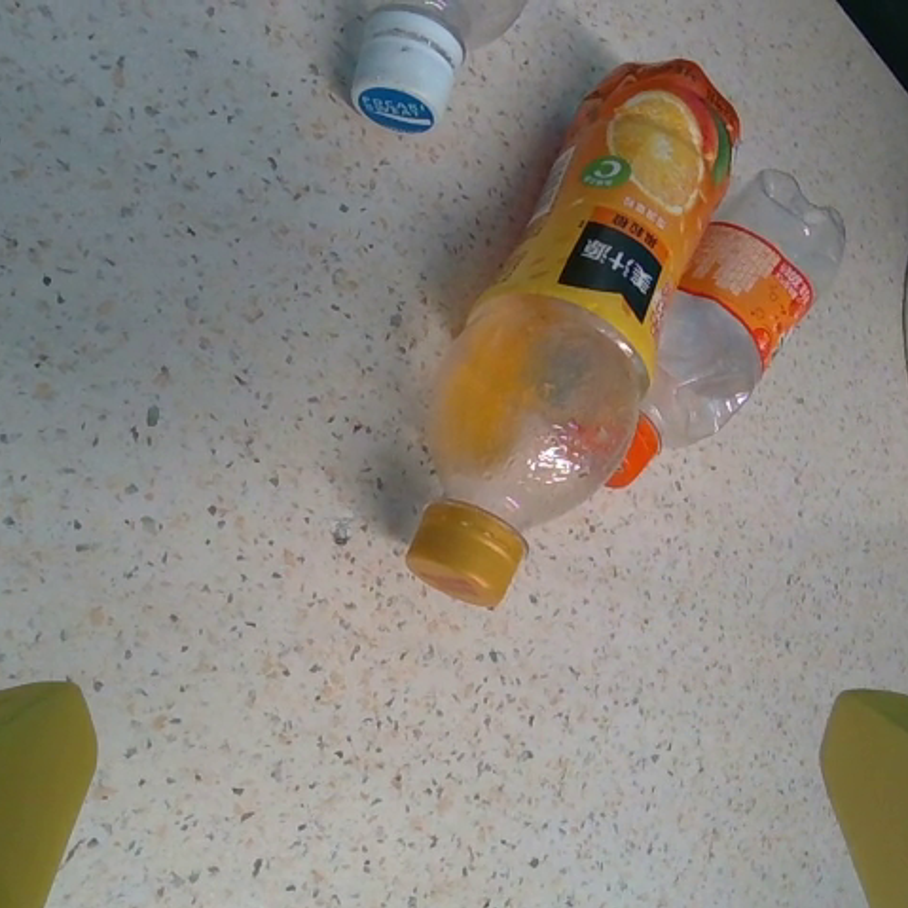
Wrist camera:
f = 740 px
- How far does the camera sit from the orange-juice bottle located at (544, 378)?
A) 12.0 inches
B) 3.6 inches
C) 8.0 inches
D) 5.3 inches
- C
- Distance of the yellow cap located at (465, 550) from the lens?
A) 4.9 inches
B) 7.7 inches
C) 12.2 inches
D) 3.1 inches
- B
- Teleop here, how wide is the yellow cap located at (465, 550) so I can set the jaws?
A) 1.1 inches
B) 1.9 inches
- A
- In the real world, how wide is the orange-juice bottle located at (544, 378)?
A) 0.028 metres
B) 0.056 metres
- B
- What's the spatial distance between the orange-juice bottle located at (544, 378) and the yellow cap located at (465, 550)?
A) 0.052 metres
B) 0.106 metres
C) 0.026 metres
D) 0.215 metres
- A
